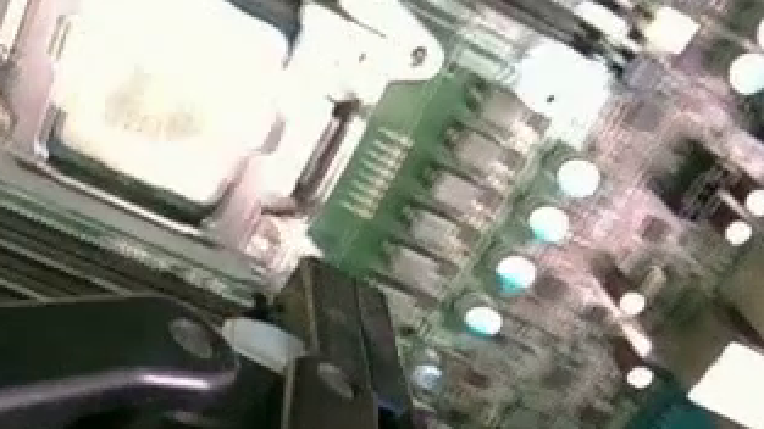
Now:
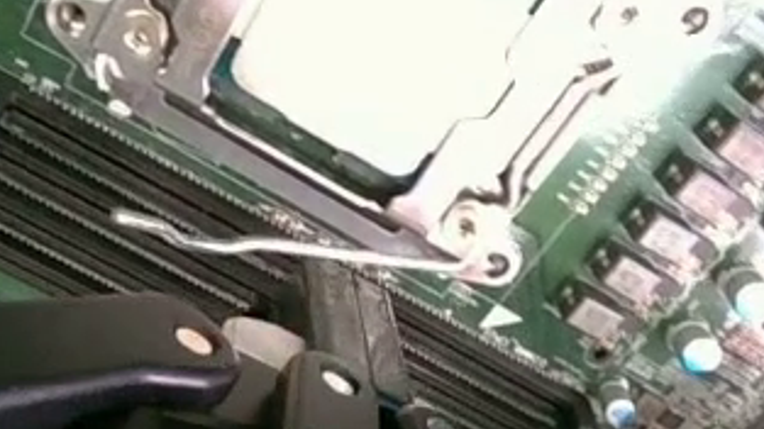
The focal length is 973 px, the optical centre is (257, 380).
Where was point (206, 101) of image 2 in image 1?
[46, 161]
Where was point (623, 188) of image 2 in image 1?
[395, 193]
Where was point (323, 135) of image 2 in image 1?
[141, 177]
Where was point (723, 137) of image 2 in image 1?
[459, 143]
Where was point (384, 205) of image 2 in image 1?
[200, 228]
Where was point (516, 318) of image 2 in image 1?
hidden
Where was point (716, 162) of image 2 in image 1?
[459, 163]
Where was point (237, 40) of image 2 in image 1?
[63, 111]
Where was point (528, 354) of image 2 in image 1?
hidden
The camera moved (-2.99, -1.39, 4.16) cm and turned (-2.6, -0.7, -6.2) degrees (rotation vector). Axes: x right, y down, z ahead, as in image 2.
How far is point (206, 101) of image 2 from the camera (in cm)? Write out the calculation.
Same point in image 1: (46, 161)
Lens distortion: small
With the camera's turn undone = (46, 161) rotated by (2.6, 0.7, 6.2) degrees = (83, 94)
Parallax in x = 83 - 206 = -123 px
Pixels from centre = 83 - 257 = -174 px
Depth = (focal length * move right - pixels from centre * move ahead) / parallax = (973 * (-2.99) - (-174) * 4.16) / (-123) = (-2909.27 - (-723.84)) / (-123) = -2185.43 / (-123) = 17.8 cm
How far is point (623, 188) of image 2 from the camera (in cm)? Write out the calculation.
Same point in image 1: (395, 193)
Lens distortion: small
With the camera's turn undone = (395, 193) rotated by (2.6, 0.7, 6.2) degrees = (431, 163)
Parallax in x = 431 - 623 = -192 px
Pixels from centre = 431 - 257 = 174 px
Depth = (focal length * move right - pixels from centre * move ahead) / parallax = (973 * (-2.99) - 174 * 4.16) / (-192) = (-2909.27 - 723.84) / (-192) = -3633.11 / (-192) = 18.9 cm
